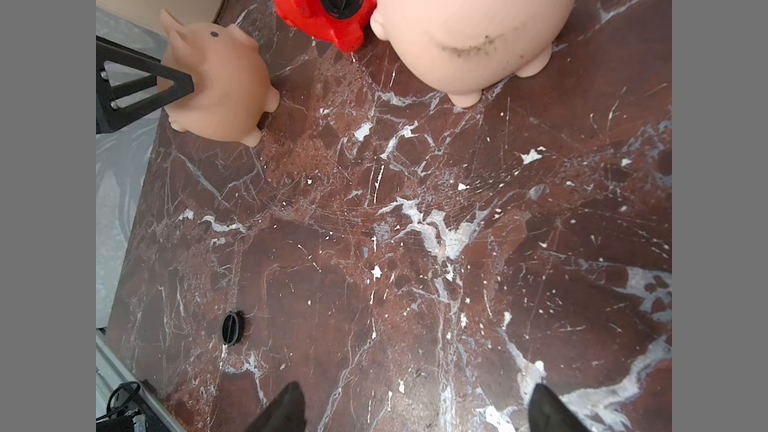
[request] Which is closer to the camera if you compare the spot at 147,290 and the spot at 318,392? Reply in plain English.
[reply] The spot at 318,392 is nearer.
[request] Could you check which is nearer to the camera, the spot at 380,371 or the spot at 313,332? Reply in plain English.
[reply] I'd say the spot at 380,371.
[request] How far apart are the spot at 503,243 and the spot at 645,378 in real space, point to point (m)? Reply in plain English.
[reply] Approximately 0.096 m.
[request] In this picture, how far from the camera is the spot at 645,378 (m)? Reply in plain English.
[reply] Roughly 0.142 m from the viewpoint.
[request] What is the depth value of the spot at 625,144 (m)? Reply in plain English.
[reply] Somewhere near 0.164 m.
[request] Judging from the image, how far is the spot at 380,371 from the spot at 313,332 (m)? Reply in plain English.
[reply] I'd say 0.081 m.
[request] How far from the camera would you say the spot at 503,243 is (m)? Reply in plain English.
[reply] Maybe 0.197 m.
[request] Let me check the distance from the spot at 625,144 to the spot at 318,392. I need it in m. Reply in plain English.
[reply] About 0.286 m apart.
